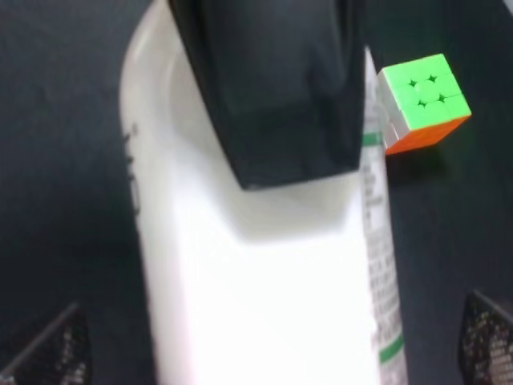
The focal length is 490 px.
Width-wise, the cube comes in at 0.059m.
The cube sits 0.367m from the camera.
